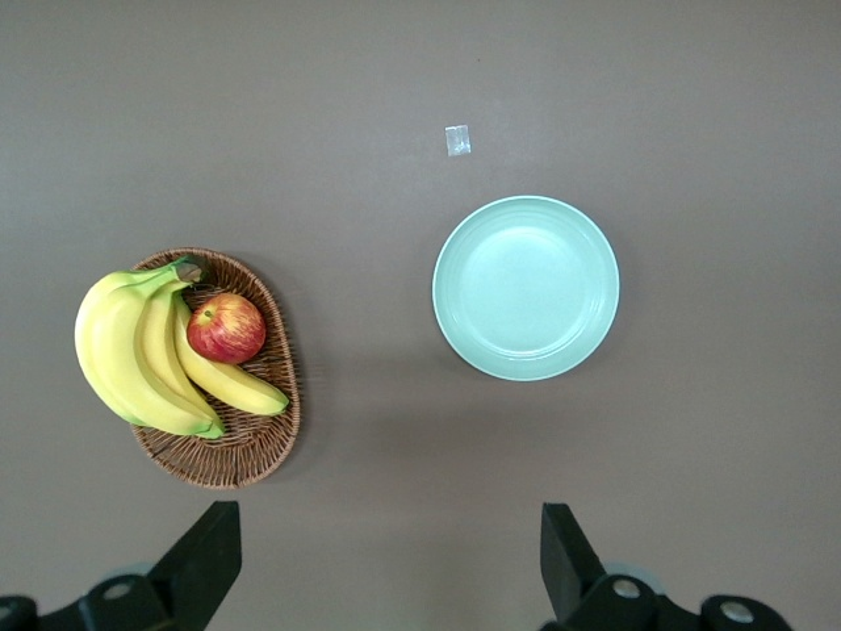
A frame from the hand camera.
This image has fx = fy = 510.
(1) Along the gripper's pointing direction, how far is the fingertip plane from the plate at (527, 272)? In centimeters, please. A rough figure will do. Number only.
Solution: 40
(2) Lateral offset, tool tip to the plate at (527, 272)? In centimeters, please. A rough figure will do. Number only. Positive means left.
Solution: -12
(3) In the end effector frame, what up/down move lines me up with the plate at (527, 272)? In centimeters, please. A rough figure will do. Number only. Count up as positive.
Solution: 8
